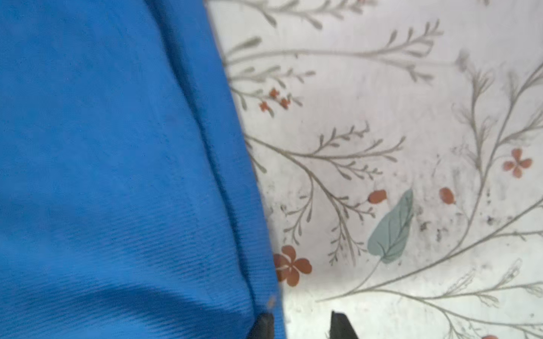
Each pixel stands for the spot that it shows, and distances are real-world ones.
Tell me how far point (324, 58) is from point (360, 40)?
0.052ft

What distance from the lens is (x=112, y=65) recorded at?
108 millimetres

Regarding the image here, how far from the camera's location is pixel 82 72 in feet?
0.357

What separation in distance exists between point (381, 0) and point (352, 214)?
0.271ft

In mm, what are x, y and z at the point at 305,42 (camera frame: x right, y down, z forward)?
(14, -48, 104)

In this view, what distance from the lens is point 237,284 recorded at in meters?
0.113

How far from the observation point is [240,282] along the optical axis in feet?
0.371

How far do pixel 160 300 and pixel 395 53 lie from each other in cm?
14.0

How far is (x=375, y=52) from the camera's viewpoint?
10.2cm

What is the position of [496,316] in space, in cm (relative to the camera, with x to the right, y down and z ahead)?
(10.7, 6.5, 10.4)

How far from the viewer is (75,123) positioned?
110mm

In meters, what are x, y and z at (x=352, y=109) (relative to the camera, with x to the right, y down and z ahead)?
(0.035, -0.023, 0.104)

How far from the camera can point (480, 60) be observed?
97mm

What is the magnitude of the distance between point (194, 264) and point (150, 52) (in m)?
0.083

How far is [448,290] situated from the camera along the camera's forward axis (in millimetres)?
106

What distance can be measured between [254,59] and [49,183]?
9.4 cm

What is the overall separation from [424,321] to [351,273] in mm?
42

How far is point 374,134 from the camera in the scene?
0.104 metres
